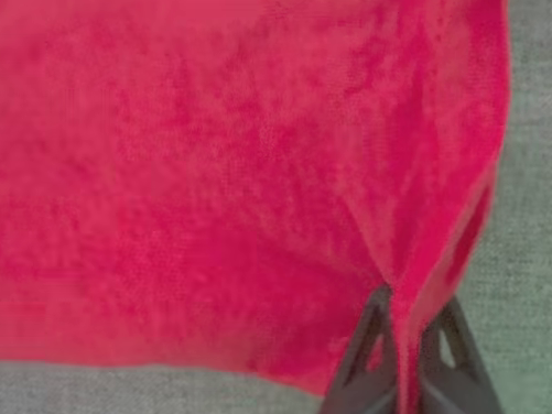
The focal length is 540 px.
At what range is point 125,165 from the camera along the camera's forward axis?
121 mm

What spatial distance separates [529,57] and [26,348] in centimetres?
12.7

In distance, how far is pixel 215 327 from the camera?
12.1 cm

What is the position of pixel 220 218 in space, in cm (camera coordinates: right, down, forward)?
(-1.1, 0.2, 11.6)

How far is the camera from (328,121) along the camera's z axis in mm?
106

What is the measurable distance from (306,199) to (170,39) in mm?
41

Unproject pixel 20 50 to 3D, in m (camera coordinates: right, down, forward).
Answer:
(-0.050, -0.032, 0.121)

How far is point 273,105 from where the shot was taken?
0.358 feet

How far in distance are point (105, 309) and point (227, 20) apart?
67mm

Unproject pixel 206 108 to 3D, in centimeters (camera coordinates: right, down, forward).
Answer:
(-1.3, -2.0, 11.4)

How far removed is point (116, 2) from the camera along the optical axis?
0.12 m

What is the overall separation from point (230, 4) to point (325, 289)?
2.29 inches

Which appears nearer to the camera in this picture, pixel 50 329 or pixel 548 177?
pixel 548 177

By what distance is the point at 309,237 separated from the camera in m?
0.11

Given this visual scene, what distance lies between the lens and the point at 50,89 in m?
0.12

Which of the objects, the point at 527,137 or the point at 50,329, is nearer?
the point at 527,137

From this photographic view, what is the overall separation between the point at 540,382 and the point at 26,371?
0.12m

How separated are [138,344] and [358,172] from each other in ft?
0.21

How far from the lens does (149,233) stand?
12.2 cm

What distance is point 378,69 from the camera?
0.336 feet
